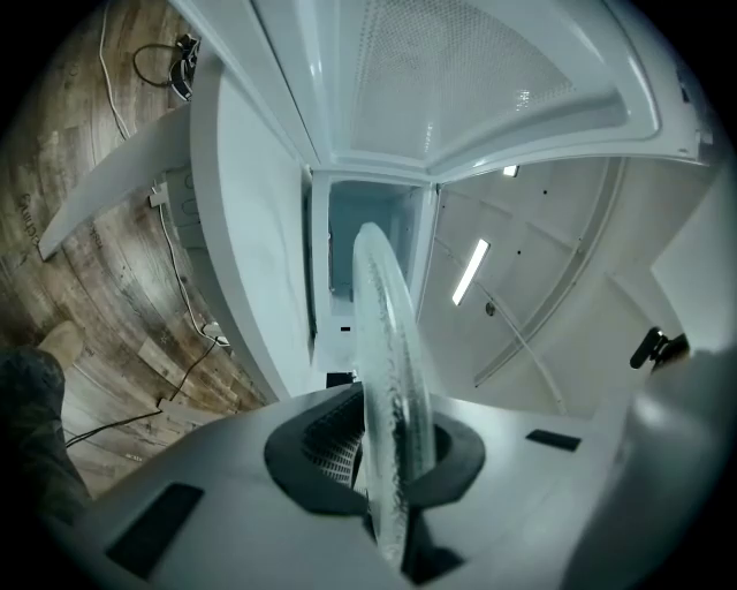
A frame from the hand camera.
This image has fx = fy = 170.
> How much farther away does the point at <499, 392> sit than the point at <342, 391>, in metres?
2.41 meters
> depth from camera for the point at <344, 169>
I need it in metres.
0.24 meters
> Given 2 meters, is the point at <481, 369> nearer the camera than that?
no
